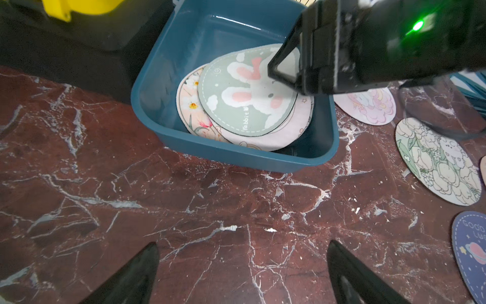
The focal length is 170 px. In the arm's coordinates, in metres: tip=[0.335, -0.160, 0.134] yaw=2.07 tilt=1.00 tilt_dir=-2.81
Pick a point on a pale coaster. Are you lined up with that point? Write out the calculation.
Pale coaster: pixel (368, 105)
Where the gripper would land if it went straight down: (217, 250)
Gap right in the image ~ 0.309 m
Gap up in the image ~ 0.257 m
Image right, in the arm's axes = (cos(yaw), sin(yaw)) = (cos(2.07), sin(2.07)) = (-0.479, 0.878)
Image up, in the arm's axes = (-sin(yaw), cos(yaw)) = (-0.878, -0.479)
Move = gap right * image right + gap up * image up = 0.309 * (-0.479, 0.878) + 0.257 * (-0.878, -0.479) = (-0.374, 0.148) m
Goal = tip + move = (0.335, -0.160) + (-0.374, 0.148) = (-0.039, -0.012) m
Distance to move = sqrt((-0.374)**2 + 0.148**2) = 0.402 m
Lined up (within 0.02 m)? 0.402 >= 0.02, so no
